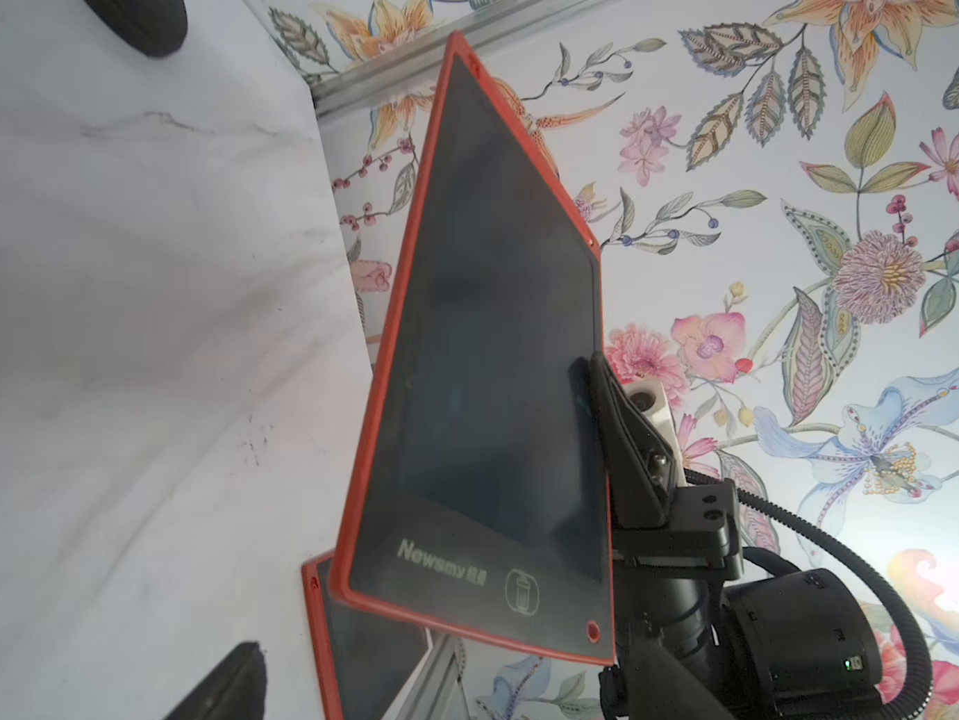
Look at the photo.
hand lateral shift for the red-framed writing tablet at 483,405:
right 1 centimetre
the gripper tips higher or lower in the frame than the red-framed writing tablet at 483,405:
lower
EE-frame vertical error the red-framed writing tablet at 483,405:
up 2 centimetres
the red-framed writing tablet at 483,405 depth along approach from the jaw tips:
7 centimetres
